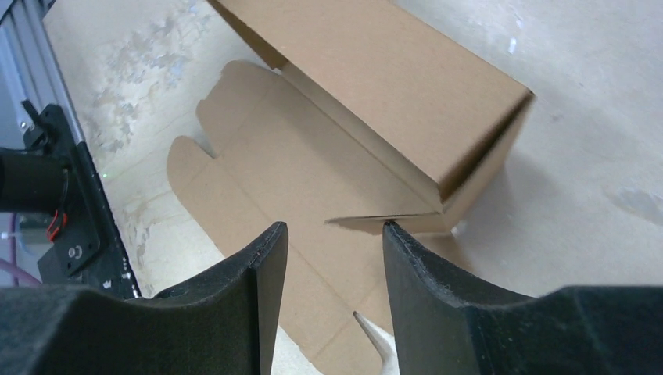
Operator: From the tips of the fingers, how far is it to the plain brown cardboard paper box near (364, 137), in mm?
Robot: 112 mm.
